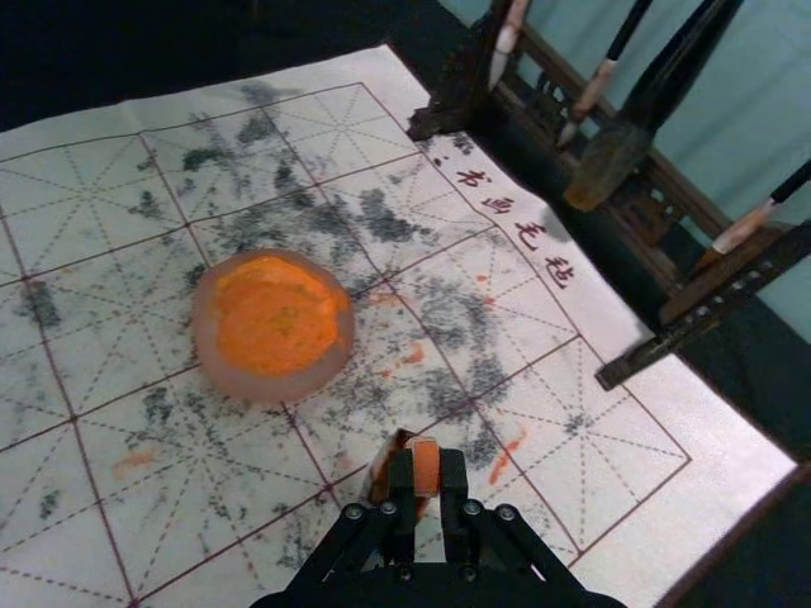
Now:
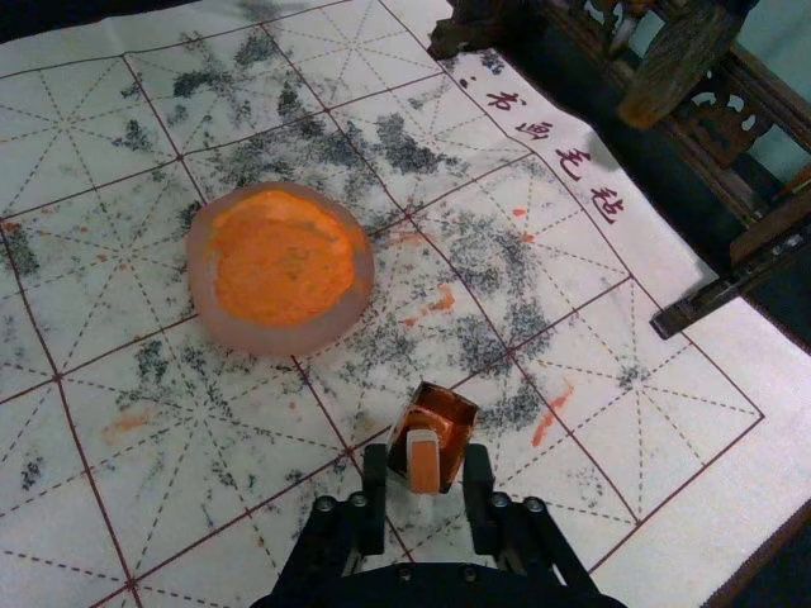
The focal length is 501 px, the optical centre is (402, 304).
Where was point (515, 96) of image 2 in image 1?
[482, 174]
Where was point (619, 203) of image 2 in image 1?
[569, 270]
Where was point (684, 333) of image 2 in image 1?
[624, 386]
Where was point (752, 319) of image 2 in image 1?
[682, 374]
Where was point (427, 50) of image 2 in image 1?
[406, 132]
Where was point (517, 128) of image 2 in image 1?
[483, 203]
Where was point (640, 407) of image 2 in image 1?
[584, 450]
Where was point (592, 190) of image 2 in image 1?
[546, 259]
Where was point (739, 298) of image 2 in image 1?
[671, 355]
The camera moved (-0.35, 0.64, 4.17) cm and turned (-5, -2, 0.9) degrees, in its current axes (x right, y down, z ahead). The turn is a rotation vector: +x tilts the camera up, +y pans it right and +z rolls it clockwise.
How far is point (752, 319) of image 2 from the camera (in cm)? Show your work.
In image 1: (682, 374)
Lens distortion: small
Without the rotation = (682, 374) rotated by (5, 2, -0.9) degrees = (704, 326)
Parallax in x = 704 - 752 = -48 px
Pixels from centre = 704 - 402 = 302 px
Depth = (focal length × move right - pixels from centre × move ahead) / parallax = (501 × (-0.35) - 302 × 4.17) / (-48) = (-175.35 - 1259.34) / (-48) = -1434.69 / (-48) = 29.9 cm
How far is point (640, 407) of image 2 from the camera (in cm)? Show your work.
In image 1: (584, 450)
Lens distortion: small
Without the rotation = (584, 450) rotated by (5, 2, -0.9) degrees = (602, 402)
Parallax in x = 602 - 640 = -38 px
Pixels from centre = 602 - 402 = 200 px
Depth = (focal length × move right - pixels from centre × move ahead) / parallax = (501 × (-0.35) - 200 × 4.17) / (-38) = (-175.35 - 834) / (-38) = -1009.35 / (-38) = 26.6 cm
